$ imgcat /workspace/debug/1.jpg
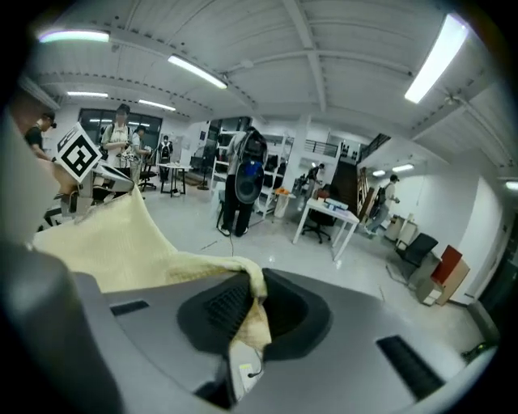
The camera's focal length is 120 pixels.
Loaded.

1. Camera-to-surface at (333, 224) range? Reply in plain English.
6.9 feet, roughly.
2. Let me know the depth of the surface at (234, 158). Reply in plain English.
The surface at (234, 158) sits about 4.6 feet away.
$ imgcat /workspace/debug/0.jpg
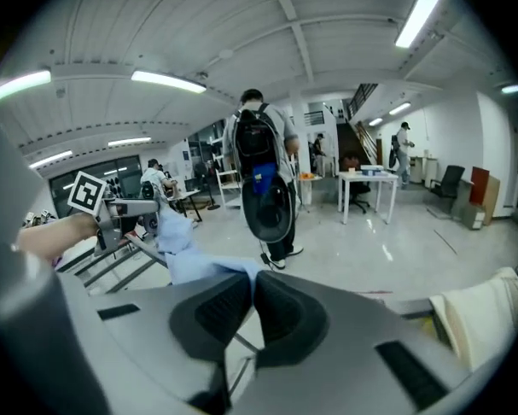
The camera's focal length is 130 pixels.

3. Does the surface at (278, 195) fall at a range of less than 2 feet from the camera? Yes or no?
no
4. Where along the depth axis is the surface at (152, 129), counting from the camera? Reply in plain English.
It's 9.3 feet away.
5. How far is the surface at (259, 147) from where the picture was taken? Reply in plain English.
About 2.6 feet from the camera.
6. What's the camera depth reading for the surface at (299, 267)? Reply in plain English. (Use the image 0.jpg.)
Around 4.1 feet.
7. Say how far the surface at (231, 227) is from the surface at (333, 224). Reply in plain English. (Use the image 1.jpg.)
About 6.1 feet, straight-line.
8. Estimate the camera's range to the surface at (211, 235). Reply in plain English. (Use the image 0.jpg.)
7.3 feet or so.
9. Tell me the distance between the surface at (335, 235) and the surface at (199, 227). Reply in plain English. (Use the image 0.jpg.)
Roughly 8.7 feet.
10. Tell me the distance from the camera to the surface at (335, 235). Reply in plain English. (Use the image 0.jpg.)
I'd say 5.4 feet.
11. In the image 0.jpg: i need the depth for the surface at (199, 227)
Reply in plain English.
Roughly 8.9 feet.
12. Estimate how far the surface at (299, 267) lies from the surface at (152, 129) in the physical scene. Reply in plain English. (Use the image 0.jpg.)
It's about 16.3 feet.
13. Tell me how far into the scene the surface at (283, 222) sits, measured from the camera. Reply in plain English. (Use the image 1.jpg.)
Looks like 9.1 feet.
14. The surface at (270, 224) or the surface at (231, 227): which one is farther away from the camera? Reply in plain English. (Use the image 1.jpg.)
The surface at (270, 224).
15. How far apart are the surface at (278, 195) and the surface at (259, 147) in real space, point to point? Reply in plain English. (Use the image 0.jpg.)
About 1.1 feet, straight-line.
